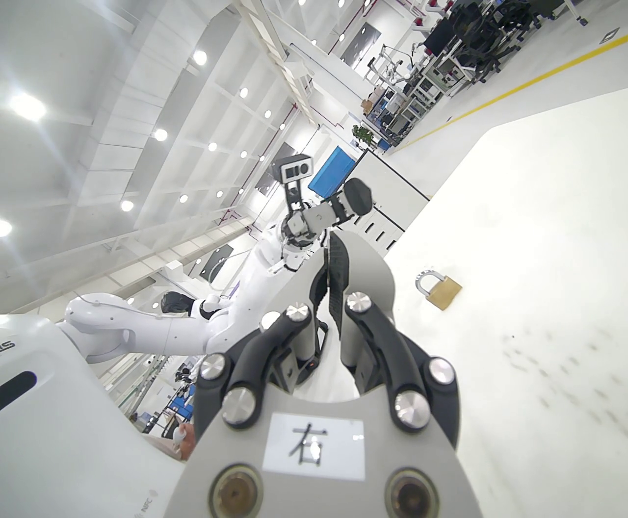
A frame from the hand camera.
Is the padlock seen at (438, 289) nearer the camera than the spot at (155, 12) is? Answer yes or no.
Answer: yes
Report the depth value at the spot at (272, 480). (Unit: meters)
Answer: Looks like 0.043 m.
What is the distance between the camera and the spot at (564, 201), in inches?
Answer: Maybe 9.5 in.
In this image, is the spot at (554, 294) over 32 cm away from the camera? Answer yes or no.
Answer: no
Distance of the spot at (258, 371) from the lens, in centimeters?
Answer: The spot at (258, 371) sits about 6.4 cm away.
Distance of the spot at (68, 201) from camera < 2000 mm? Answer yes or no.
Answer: no
